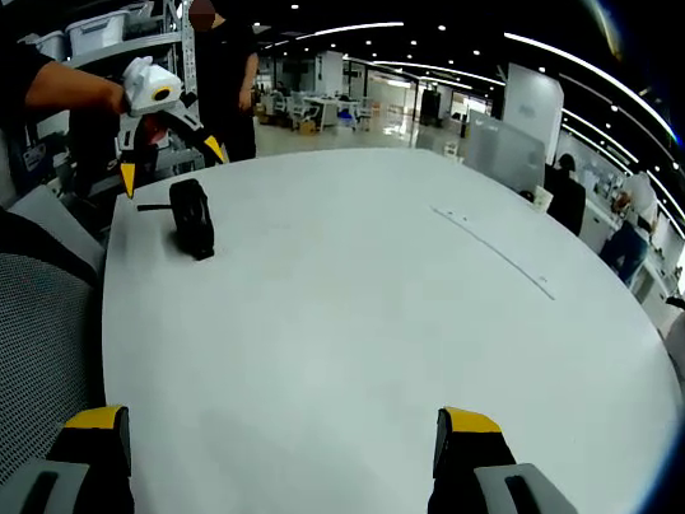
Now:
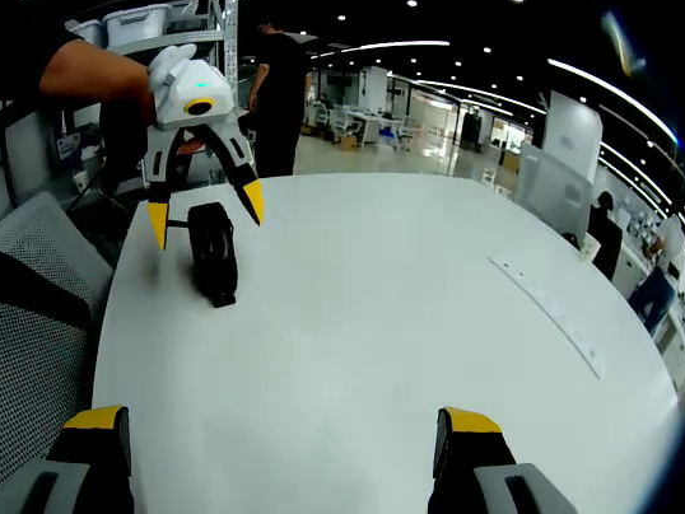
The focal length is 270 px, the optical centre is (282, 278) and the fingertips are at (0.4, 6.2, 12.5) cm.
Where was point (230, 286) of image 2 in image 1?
[209, 244]
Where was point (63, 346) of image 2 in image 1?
[67, 315]
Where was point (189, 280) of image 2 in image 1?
[172, 243]
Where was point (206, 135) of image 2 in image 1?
[168, 118]
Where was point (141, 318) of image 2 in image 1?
[134, 290]
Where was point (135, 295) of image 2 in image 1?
[126, 264]
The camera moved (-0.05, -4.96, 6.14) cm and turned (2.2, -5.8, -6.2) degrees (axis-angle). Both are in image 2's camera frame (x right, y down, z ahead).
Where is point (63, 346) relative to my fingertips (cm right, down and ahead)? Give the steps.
Match in image 1: (67, 315)
Lens distortion: too large to triangulate
Depth ≈ 20.2 cm
Right of the camera ≈ -22.5 cm
Down from the camera ≈ 7.0 cm
Offset = (right, down, depth) - fingertips = (-22.5, 7.0, 20.2) - (0.4, 6.2, 12.5) = (-22.9, 0.8, 7.7) cm
Would the fingertips close on that exact spot? no
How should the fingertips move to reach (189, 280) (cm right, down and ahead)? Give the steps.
Match in image 1: (172, 243)
Lens distortion: too large to triangulate
Depth ≈ 31.1 cm
Right of the camera ≈ -11.2 cm
Down from the camera ≈ 0.3 cm
Offset = (right, down, depth) - fingertips = (-11.2, 0.3, 31.1) - (0.4, 6.2, 12.5) = (-11.6, -5.9, 18.6) cm
Would the fingertips close on that exact spot? no
